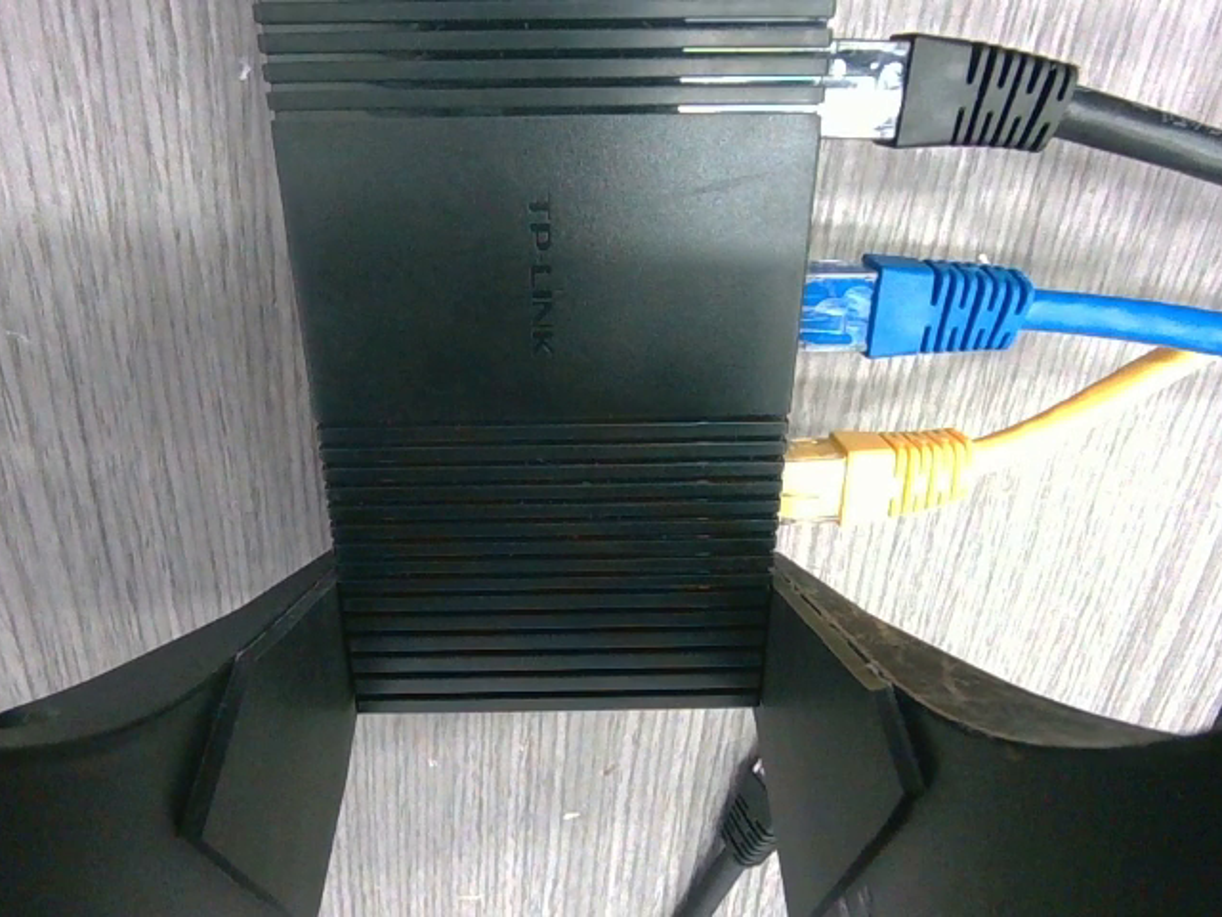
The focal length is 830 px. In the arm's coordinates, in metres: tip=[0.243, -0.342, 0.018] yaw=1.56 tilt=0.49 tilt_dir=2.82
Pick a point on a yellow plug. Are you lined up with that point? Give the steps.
Yellow plug: at (862, 476)
Going straight down, the gripper lands at: (549, 561)
Offset right in the picture ≈ 0.046 m
Offset up in the picture ≈ 0.022 m
Picture right, in the arm's axes = (cos(yaw), sin(yaw)) = (cos(1.56), sin(1.56)) = (0.011, 1.000)
Picture up, in the arm's axes = (-sin(yaw), cos(yaw)) = (-1.000, 0.011)
Move = offset right × picture right + offset up × picture up = 0.046 × (0.011, 1.000) + 0.022 × (-1.000, 0.011) = (-0.021, 0.046) m
Target = tip + move = (0.243, -0.342) + (-0.021, 0.046) = (0.222, -0.296) m
Distance to move = √((-0.021)² + 0.046²) = 0.051 m
Lined up (within 0.02 m)? 0.051 ≥ 0.02, so no
